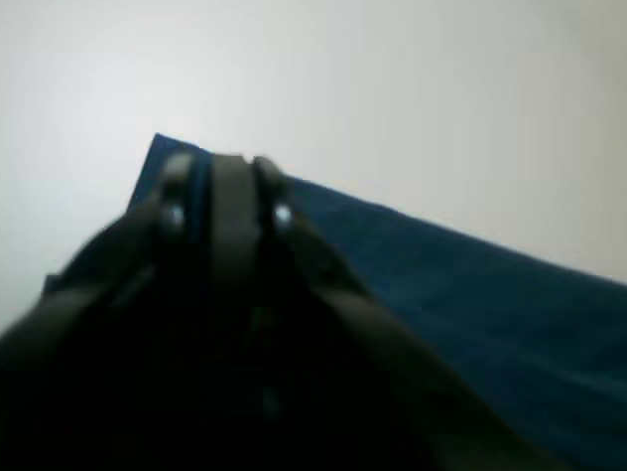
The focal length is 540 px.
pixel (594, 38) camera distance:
0.304 meters
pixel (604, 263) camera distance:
0.249 meters
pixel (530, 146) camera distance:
0.260 meters
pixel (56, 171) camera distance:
0.176 meters
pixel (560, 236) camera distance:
0.245 meters
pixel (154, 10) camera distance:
0.213 meters
